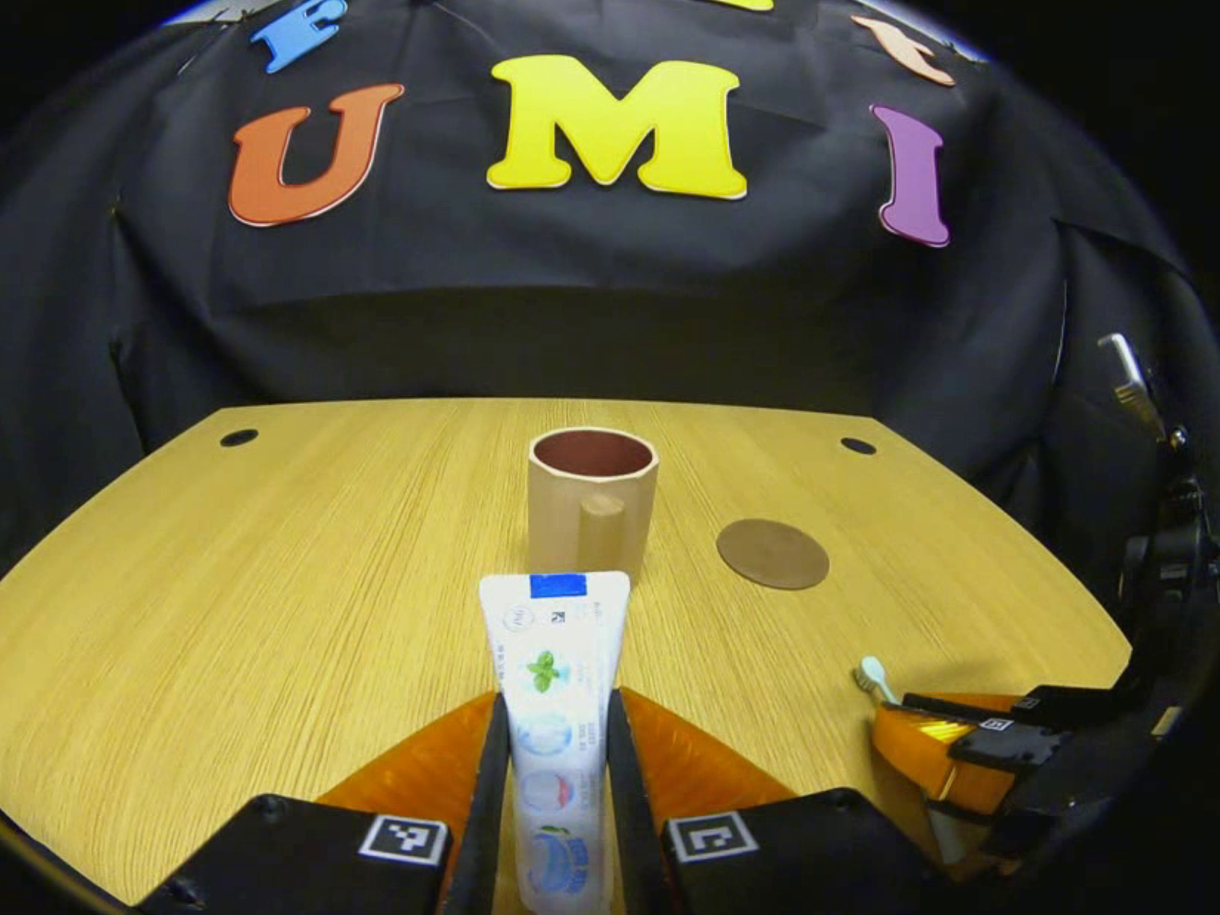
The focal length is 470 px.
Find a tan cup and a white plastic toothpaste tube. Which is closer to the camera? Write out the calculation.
Tan cup: at (587, 461), depth: about 31.5 cm
White plastic toothpaste tube: at (555, 612), depth: about 12.8 cm
Depths: 12.8 < 31.5
Closer to the camera: white plastic toothpaste tube
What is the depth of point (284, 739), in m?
0.187
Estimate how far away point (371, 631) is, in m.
0.263
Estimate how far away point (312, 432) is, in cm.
53.0
